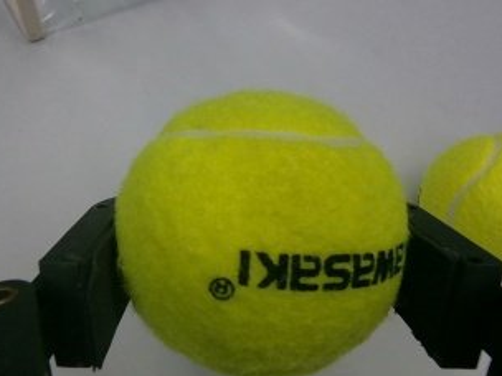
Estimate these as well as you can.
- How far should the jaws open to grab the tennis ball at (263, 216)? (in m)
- The tennis ball at (263, 216): about 0.055 m.
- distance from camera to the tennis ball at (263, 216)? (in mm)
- Around 61 mm.
